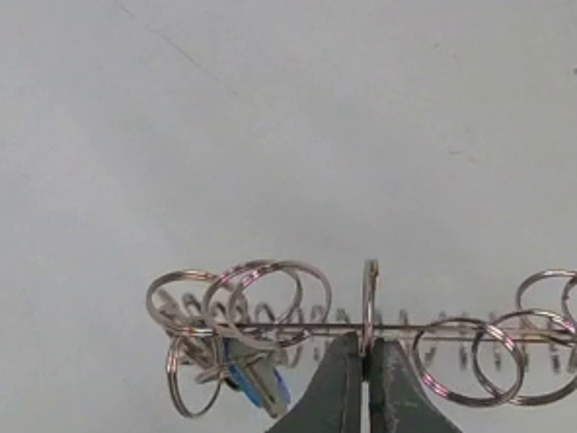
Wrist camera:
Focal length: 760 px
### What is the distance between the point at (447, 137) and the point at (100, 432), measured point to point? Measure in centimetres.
20.4 centimetres

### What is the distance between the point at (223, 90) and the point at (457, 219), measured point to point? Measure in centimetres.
13.0 centimetres

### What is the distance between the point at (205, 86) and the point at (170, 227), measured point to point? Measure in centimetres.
7.2 centimetres

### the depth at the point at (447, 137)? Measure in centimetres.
34.7 centimetres

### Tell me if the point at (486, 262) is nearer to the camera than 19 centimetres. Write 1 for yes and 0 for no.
0

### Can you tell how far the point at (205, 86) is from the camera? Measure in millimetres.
382 millimetres

